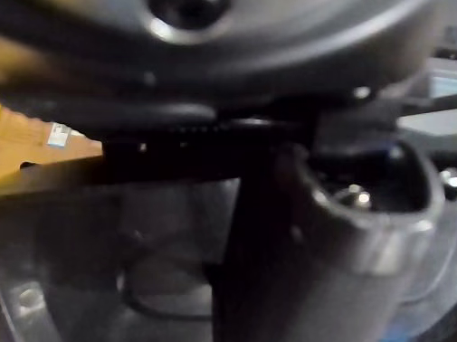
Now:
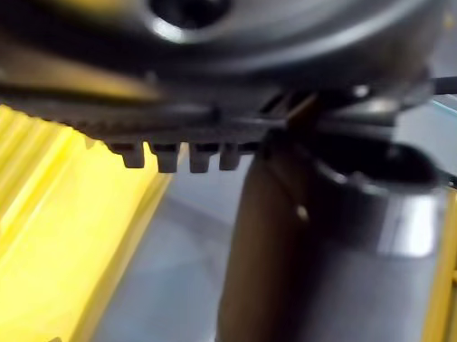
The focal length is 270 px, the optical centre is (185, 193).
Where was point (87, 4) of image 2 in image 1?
moved
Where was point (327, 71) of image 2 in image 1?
on the gripper
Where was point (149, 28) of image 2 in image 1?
moved
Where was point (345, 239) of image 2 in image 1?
on the gripper
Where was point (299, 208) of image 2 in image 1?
on the gripper
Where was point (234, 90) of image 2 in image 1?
on the gripper
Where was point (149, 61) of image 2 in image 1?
on the gripper
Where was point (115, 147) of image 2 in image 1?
on the gripper
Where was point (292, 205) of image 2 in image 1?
on the gripper
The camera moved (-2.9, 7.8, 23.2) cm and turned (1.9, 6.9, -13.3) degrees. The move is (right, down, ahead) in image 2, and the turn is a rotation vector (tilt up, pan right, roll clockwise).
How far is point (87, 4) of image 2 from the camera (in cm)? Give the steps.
In image 1: it moved, so can't triangulate
Depth by eye ≈ 4.0 cm
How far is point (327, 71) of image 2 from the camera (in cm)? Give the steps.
In image 1: it moves with the camera, so can't triangulate
Depth by eye ≈ 4.5 cm
